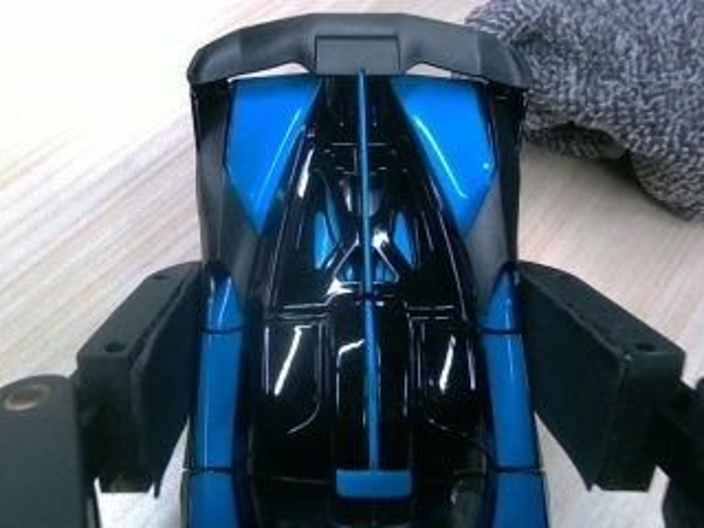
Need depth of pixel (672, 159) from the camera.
It's roughly 13.6 centimeters from the lens.
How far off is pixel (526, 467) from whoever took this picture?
It's roughly 8.0 centimeters from the lens.
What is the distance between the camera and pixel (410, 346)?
Roughly 8.2 centimeters.
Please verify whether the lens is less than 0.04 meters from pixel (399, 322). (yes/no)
No
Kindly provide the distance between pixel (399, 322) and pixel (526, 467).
Best guess: 3.1 centimeters.
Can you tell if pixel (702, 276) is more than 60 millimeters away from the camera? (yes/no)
Yes
